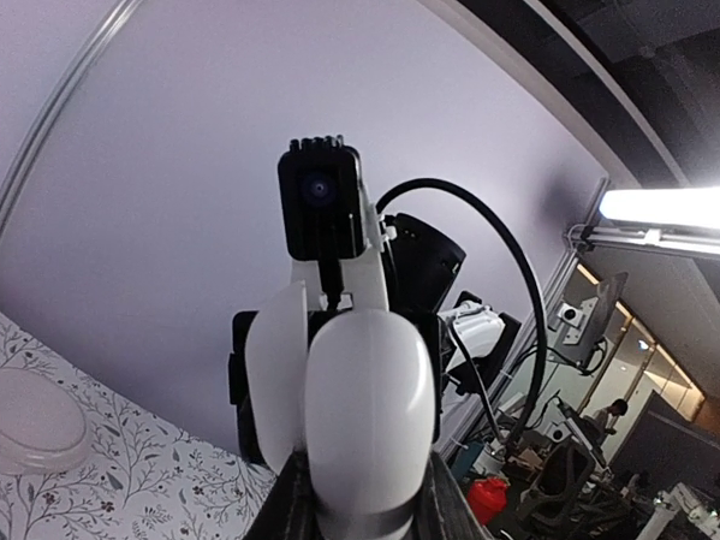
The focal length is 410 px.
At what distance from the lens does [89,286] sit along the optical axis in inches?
24.43

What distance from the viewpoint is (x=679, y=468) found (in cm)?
243.4

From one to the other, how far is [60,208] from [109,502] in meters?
0.50

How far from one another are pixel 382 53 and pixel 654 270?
11.336ft

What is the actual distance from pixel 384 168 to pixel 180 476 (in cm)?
61.7

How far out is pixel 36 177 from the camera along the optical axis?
570 mm

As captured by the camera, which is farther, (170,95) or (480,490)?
(480,490)

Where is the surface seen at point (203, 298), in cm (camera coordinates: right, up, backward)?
(-27.0, -5.1, -67.5)

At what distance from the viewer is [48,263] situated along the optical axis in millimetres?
596

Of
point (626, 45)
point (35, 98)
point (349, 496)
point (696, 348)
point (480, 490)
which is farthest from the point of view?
point (696, 348)

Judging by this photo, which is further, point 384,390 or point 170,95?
point 170,95

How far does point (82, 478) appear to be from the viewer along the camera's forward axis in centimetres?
38.4

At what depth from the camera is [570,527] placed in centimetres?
228.5

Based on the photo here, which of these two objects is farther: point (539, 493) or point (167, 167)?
point (539, 493)

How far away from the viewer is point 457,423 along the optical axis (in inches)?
32.36

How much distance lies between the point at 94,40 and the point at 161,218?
14.12 inches

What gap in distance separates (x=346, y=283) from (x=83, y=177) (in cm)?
64.8

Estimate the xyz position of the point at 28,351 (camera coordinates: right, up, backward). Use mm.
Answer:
(-544, -137, -513)

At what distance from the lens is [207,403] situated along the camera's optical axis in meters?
0.70

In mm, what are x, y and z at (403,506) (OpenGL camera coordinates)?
(8, -44, -67)

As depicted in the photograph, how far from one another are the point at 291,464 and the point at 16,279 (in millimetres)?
800

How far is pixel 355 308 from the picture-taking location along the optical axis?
19.5 cm

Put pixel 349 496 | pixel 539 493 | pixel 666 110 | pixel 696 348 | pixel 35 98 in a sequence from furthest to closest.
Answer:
pixel 696 348 → pixel 539 493 → pixel 666 110 → pixel 35 98 → pixel 349 496
